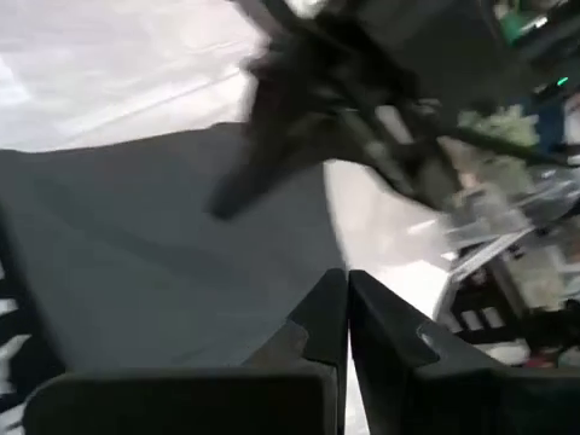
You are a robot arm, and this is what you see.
Q1. Would you say the point at (x=33, y=224) or the point at (x=308, y=192) is farther from the camera?
A1. the point at (x=308, y=192)

Q2. What's the depth of the point at (x=58, y=134) in this frame (mm)?
A2. 269 millimetres

Q3. From where this photo was taken, how far away is the point at (x=127, y=237) (mm)?
A3. 275 millimetres

Q4. Could you estimate how far the point at (x=198, y=266) is from the camera (mm)?
A4. 307 millimetres

Q5. Depth estimate for the point at (x=131, y=228), please. Use mm.
A5. 278 millimetres

Q6. How far into the scene is the point at (x=120, y=361), counting from the camera (mm)?
A6. 245 millimetres

